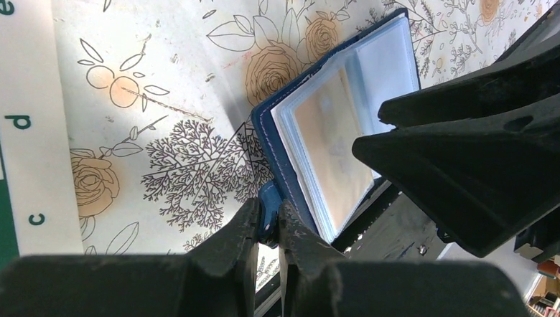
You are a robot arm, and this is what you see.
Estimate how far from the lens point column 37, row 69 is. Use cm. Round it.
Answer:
~11 cm
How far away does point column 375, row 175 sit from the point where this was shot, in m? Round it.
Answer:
~0.22 m
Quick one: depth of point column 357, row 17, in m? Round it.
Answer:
~0.20 m
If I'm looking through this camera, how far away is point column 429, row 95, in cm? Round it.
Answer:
~17 cm
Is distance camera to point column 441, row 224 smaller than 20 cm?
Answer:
Yes
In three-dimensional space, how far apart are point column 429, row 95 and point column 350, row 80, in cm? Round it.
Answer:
~5 cm
